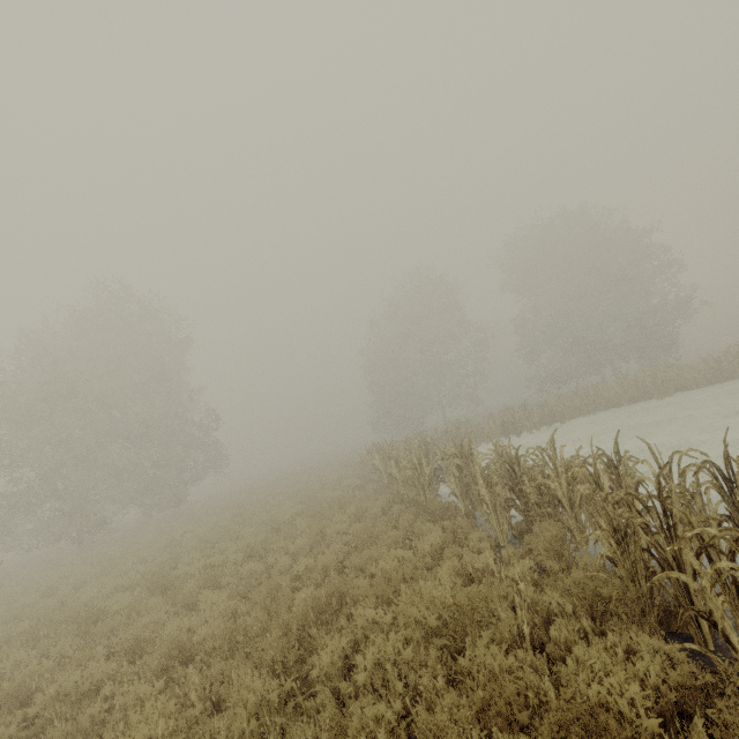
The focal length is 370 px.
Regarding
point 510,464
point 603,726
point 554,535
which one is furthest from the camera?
point 510,464

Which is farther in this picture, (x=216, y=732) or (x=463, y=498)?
(x=463, y=498)

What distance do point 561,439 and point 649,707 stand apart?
1798 centimetres

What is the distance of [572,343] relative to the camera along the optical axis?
32688 mm

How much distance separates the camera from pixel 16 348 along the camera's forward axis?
2731 centimetres

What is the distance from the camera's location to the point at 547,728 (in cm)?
280

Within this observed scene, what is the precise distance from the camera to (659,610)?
3.82 meters

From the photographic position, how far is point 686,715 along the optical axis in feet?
9.82

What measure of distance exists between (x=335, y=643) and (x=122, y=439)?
2355 centimetres

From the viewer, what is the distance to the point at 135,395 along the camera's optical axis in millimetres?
25828

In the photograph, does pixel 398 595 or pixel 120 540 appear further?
pixel 120 540

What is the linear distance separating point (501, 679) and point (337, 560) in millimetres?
4778

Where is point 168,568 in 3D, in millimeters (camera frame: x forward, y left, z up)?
(11109, 6058, -5989)

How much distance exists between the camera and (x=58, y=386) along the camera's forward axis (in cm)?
2166

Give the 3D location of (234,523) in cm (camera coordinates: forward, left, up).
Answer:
(1565, 570, -653)

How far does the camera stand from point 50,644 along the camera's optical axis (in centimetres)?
729

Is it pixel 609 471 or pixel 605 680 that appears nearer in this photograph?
pixel 605 680

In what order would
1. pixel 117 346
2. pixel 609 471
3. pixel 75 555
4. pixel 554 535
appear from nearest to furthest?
pixel 554 535 < pixel 609 471 < pixel 75 555 < pixel 117 346

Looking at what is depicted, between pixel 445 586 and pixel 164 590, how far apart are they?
25.2 feet

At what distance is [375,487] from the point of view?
13672 mm

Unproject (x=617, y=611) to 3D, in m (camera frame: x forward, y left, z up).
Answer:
(4.18, -2.80, -2.74)
